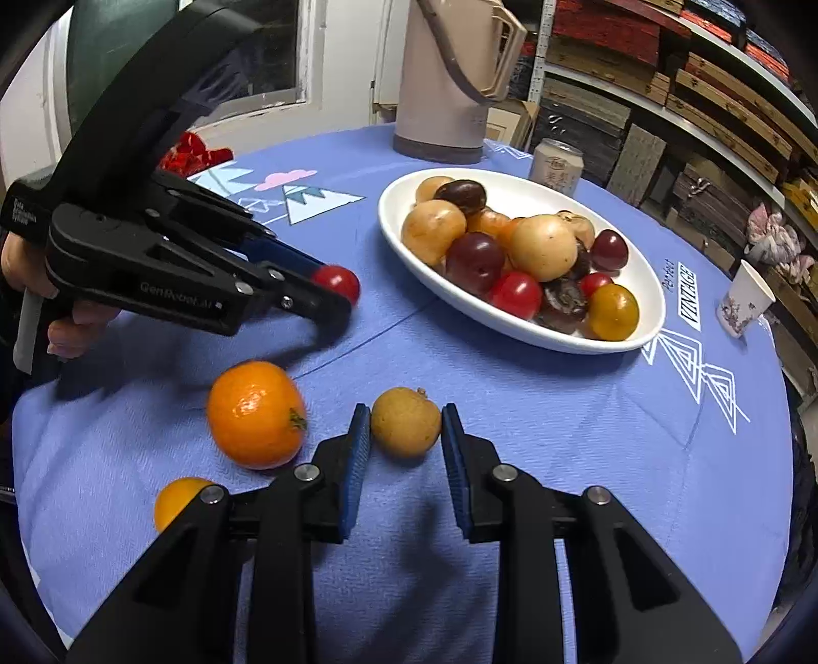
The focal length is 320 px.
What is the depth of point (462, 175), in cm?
30.5
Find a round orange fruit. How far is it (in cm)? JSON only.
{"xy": [256, 416], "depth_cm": 10.2}
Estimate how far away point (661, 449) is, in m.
0.141
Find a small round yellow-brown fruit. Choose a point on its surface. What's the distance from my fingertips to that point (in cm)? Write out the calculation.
Where the fingertips would meet: pixel (406, 422), depth ≈ 12.9 cm
Small round yellow-brown fruit: pixel (404, 416), depth ≈ 11.1 cm
Ahead = object depth - fingertip depth = 11.1 - 12.9 = -1.8 cm
Right of the fingertips ≈ -0.1 cm
Down from the fingertips ≈ -0.8 cm
Total distance = sqrt(ahead^2 + right^2 + down^2) = sqrt((-1.8)^2 + (-0.1)^2 + (-0.8)^2) = 2.0 cm
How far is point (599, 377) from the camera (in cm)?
17.8
